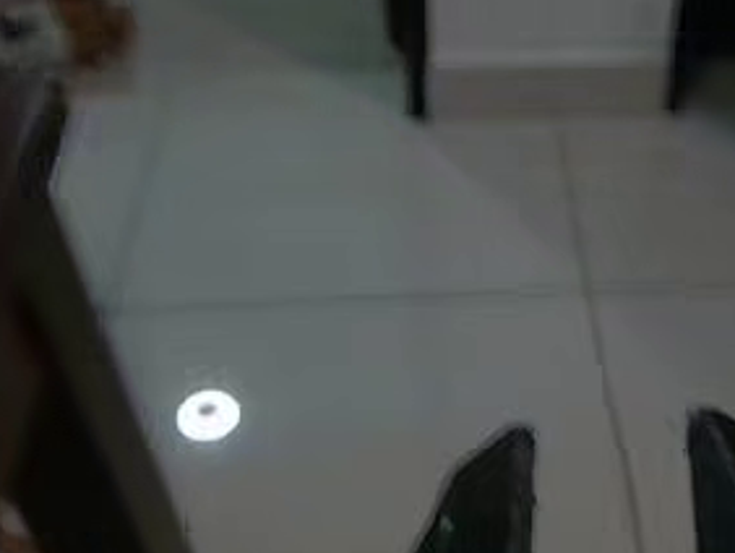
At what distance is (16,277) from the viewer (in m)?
0.326

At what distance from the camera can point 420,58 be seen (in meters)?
1.335

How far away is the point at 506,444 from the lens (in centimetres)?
11.2

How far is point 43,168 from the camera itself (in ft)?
1.122

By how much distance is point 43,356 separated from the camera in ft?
1.149

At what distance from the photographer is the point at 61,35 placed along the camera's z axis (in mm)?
1474

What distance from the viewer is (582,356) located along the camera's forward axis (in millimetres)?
1107
